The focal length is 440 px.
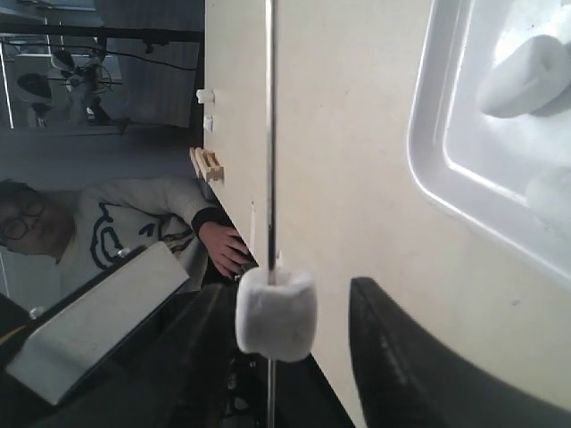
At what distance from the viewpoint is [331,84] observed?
0.333 metres

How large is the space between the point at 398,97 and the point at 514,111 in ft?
0.317

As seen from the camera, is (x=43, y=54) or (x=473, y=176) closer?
(x=473, y=176)

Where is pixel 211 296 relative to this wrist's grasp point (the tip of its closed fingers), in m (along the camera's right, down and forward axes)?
(-0.019, -0.009, -0.013)

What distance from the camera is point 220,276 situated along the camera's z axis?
116.6cm

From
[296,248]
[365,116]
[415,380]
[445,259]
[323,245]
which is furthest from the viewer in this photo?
[296,248]

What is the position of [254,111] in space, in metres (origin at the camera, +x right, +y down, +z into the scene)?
(-0.036, -0.102, 0.536)

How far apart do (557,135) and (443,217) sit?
0.071 m

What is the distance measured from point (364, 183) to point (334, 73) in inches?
3.61

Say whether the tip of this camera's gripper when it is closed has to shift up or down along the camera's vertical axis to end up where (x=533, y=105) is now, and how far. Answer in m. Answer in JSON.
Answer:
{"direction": "up", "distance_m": 0.065}

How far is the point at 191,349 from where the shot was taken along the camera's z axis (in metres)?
0.084

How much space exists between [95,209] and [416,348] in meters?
1.416

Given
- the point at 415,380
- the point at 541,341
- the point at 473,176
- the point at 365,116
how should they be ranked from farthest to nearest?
the point at 365,116 > the point at 473,176 > the point at 541,341 > the point at 415,380

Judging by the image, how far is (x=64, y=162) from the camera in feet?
5.632

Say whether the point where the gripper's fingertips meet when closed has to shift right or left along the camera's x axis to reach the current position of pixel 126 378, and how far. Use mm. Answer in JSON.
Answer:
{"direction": "left", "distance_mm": 29}

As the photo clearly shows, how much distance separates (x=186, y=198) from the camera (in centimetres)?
125.2

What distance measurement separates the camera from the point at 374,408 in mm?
96

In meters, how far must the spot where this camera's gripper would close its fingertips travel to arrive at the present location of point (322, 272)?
0.247

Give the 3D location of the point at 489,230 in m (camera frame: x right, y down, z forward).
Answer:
(0.084, 0.014, 0.181)

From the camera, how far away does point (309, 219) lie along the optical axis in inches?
15.18

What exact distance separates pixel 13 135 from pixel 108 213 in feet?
3.720

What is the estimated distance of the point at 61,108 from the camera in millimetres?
2846

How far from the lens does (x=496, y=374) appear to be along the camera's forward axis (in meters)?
0.191

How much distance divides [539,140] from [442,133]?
0.054m

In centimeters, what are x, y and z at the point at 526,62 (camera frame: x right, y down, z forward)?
(8.1, -4.4, 14.8)

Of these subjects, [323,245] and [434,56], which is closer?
[434,56]

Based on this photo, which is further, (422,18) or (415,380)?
(422,18)
